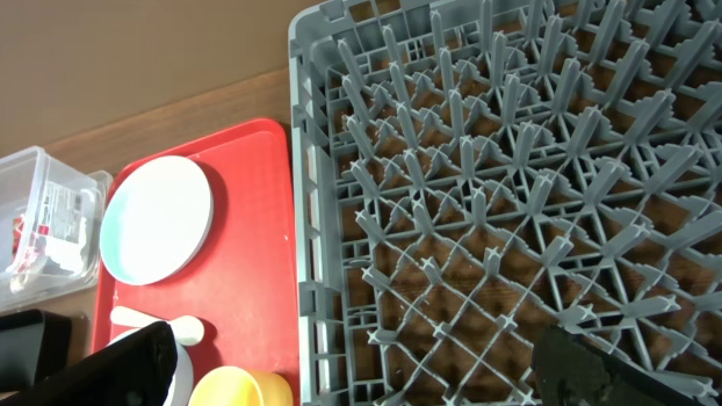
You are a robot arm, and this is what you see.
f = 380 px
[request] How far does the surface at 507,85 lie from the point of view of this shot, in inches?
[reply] It's about 14.1 in away.
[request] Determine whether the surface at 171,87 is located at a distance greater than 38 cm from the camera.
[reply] yes
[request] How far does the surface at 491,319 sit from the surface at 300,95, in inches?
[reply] 11.8 in or so.
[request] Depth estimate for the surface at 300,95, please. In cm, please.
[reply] Estimated at 40.8 cm.
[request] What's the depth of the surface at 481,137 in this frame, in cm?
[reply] About 40.1 cm.
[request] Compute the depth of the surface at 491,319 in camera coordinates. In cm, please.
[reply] It's about 35.2 cm away.
